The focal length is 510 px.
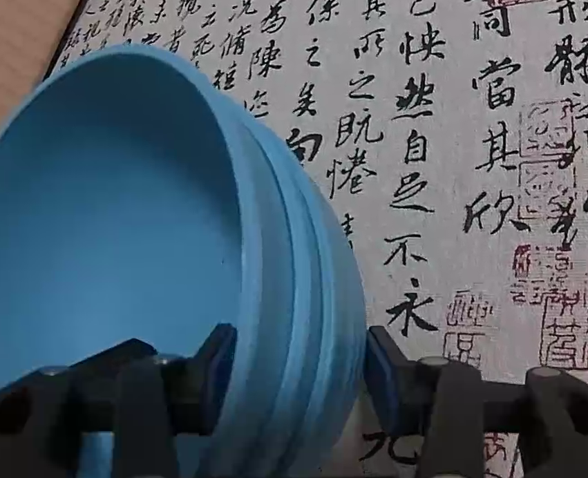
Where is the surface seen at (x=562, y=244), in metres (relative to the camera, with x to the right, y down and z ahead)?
(0.094, 0.003, 0.164)

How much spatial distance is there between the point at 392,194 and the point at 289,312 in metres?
0.11

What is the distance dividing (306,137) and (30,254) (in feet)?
0.44

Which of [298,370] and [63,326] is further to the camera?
[63,326]

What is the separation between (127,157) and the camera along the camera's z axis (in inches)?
6.84

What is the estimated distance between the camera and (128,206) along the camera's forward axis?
183 millimetres

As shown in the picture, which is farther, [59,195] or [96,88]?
[59,195]

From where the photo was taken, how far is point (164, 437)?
2.80 inches

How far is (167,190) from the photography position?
0.18m

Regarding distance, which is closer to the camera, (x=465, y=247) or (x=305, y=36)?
(x=465, y=247)

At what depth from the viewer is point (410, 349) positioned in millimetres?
185

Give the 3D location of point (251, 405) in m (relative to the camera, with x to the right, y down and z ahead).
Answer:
(-0.008, 0.032, 0.096)

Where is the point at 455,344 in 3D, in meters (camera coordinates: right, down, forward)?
(0.058, 0.038, 0.176)

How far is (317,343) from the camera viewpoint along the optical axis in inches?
4.35

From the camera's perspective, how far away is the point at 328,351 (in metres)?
0.11

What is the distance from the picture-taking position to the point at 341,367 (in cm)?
11.8

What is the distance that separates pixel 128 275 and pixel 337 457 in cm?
10.7

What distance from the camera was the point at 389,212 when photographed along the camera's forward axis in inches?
8.08

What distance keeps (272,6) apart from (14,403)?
0.26 m

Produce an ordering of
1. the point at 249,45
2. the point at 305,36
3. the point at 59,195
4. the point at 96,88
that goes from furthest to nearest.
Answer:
1. the point at 249,45
2. the point at 305,36
3. the point at 59,195
4. the point at 96,88

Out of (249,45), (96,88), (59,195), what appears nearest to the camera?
(96,88)

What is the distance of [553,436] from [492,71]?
169 mm
